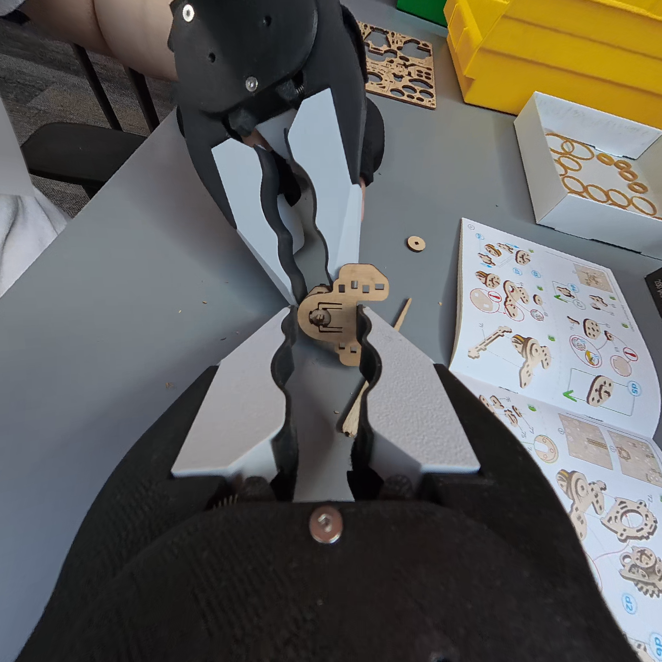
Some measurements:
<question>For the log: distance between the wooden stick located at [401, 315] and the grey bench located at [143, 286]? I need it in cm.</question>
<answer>17 cm</answer>
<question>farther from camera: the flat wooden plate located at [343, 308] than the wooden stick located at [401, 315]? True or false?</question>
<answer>false</answer>
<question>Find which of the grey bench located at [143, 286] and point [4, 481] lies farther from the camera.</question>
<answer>the grey bench located at [143, 286]</answer>
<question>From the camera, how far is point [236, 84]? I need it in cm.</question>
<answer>13 cm</answer>
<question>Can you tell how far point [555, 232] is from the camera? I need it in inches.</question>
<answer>10 in</answer>
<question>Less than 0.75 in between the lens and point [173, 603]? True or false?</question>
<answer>false</answer>
